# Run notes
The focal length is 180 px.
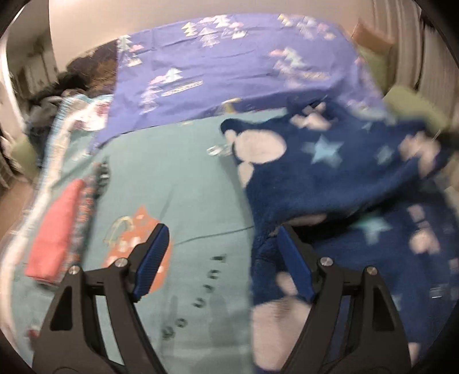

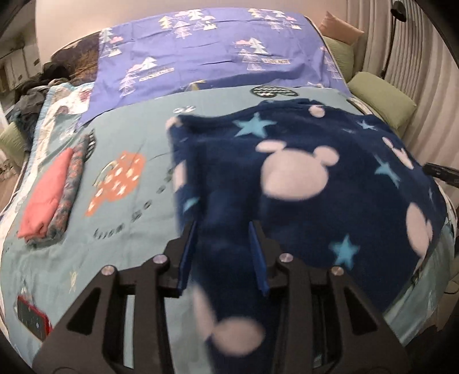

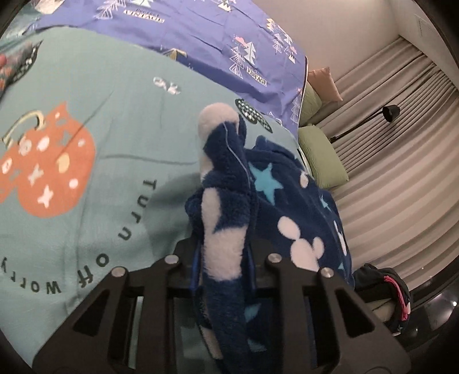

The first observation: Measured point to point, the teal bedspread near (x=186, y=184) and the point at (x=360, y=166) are 23.1 cm apart.
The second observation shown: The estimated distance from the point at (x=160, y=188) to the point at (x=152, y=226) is 5.3 cm.
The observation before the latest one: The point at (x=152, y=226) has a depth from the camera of 17.9 cm.
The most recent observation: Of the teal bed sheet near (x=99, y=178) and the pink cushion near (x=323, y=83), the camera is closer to the teal bed sheet.
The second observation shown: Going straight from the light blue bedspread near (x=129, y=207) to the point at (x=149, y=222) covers 4.5 cm.
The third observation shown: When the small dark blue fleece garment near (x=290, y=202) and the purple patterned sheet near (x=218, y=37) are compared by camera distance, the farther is the purple patterned sheet.
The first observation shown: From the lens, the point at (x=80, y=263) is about 22.2 cm away.
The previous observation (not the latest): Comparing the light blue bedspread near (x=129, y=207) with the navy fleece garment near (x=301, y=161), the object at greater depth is the light blue bedspread.
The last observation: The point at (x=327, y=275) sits 5.8 cm from the camera.
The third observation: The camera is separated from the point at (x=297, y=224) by 16.6 cm.
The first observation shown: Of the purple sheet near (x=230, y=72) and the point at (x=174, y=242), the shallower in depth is the point at (x=174, y=242).
